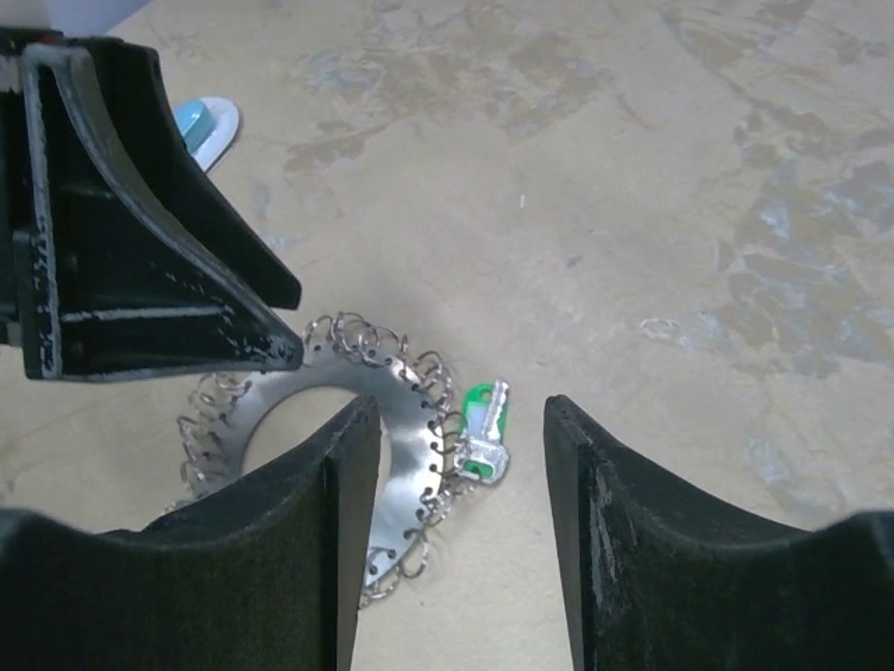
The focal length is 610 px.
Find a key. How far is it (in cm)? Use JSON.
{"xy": [484, 460], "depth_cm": 29.8}
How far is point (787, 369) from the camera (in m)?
0.287
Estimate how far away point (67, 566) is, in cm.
3.9
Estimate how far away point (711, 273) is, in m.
0.316
